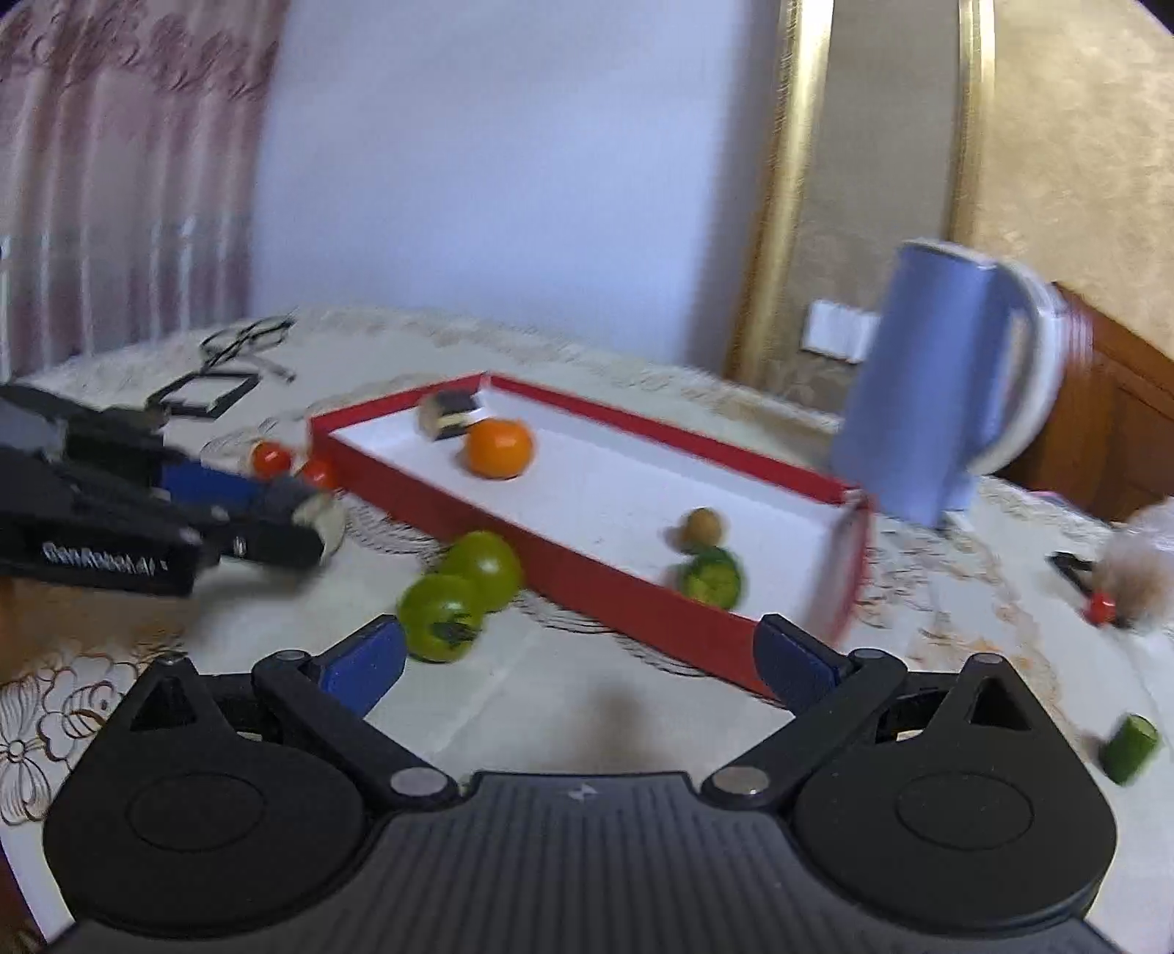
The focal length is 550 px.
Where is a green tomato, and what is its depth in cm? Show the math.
Location: (483, 558)
Edge pixels: (455, 541), (515, 594)
Size in the image = √((515 - 455)² + (594 - 541)²) = 80 px
Physical size ≈ 3.4 cm
Depth = focal length · physical size / size in the image = 550 · 3.4 / 80 = 23.4 cm
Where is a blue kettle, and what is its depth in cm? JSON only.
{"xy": [931, 419], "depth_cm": 37.0}
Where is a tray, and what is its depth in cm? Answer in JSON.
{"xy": [588, 521], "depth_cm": 31.8}
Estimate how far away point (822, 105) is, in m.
0.726
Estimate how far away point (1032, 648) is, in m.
0.247
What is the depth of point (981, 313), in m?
0.329
